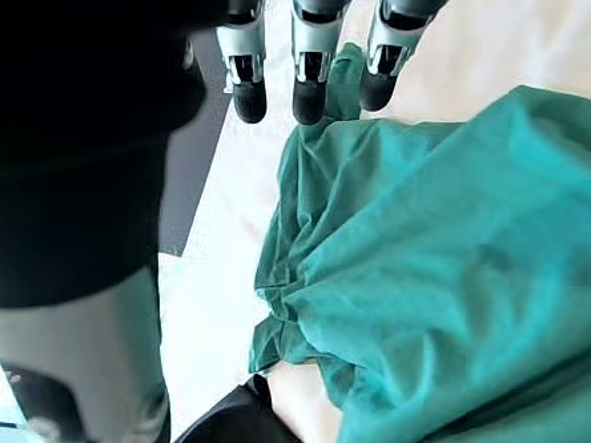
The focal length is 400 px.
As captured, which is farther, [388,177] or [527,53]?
[388,177]

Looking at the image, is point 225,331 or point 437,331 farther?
point 225,331

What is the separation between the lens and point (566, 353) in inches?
5.86

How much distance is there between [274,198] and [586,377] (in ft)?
1.21

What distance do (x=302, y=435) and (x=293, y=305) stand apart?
100 mm

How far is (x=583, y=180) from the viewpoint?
6.34 inches

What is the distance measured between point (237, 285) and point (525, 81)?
0.36 meters

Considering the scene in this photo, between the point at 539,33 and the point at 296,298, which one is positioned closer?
the point at 539,33

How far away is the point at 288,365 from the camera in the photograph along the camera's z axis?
356 millimetres

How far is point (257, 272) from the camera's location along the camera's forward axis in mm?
430

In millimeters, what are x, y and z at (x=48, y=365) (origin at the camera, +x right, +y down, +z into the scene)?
(-39, 23, 63)

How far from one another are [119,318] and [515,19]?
284 millimetres

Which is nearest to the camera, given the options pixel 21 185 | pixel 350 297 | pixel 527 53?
pixel 21 185

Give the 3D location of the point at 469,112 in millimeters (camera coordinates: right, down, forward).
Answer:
(113, -71, 264)

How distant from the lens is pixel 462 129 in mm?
216

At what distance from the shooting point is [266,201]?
49.3cm

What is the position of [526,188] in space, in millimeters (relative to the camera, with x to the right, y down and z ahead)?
(106, -15, 188)

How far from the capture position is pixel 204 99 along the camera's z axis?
57 millimetres

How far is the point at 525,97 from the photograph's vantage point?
7.40 inches

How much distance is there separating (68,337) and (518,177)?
195 millimetres

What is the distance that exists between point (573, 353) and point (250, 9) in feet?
0.54

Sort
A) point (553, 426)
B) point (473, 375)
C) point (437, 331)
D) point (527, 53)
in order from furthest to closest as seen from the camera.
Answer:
1. point (527, 53)
2. point (437, 331)
3. point (473, 375)
4. point (553, 426)

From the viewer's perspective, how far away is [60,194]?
0.163 ft
